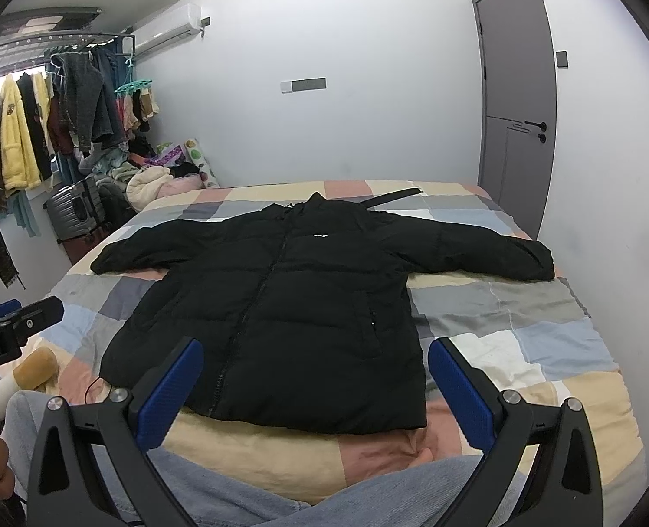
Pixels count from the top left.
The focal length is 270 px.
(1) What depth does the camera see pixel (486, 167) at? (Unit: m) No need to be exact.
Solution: About 1.72 metres.
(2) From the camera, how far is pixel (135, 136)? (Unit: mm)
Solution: About 1772 millimetres.
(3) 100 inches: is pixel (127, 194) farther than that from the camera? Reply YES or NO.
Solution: NO.
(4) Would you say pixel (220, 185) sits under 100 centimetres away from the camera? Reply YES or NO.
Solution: NO.
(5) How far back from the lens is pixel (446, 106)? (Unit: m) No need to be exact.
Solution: About 1.65 metres.
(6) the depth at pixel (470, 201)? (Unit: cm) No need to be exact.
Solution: About 92 centimetres.
